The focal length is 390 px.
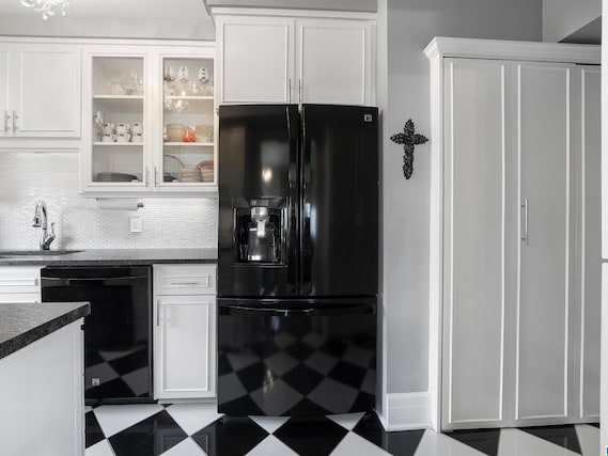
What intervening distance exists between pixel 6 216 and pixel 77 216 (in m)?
0.49

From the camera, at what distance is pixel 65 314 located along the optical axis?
102cm

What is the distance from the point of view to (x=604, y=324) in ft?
3.62

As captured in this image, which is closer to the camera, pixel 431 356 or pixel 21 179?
pixel 431 356

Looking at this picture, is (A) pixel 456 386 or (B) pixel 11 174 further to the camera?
(B) pixel 11 174

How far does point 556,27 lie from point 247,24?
178 centimetres

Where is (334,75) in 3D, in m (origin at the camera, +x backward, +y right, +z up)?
(-2.33, 0.18, 0.91)

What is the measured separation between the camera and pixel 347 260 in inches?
86.3

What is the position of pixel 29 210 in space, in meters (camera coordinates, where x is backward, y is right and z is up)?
(-2.76, -2.00, 0.12)

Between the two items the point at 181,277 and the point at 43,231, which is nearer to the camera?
the point at 181,277

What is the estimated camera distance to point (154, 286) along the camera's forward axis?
7.48 ft

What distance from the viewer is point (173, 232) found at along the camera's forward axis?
286cm

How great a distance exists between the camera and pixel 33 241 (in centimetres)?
277

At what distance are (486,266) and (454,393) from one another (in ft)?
2.34

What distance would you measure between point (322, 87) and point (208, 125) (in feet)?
2.66

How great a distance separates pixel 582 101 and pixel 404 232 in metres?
1.21

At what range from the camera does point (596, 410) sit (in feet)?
7.35

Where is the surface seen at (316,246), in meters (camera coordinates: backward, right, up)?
(-2.17, 0.07, -0.10)

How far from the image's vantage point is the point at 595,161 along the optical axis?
222cm

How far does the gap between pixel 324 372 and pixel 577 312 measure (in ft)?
4.74

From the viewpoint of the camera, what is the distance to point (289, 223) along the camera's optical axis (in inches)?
85.1
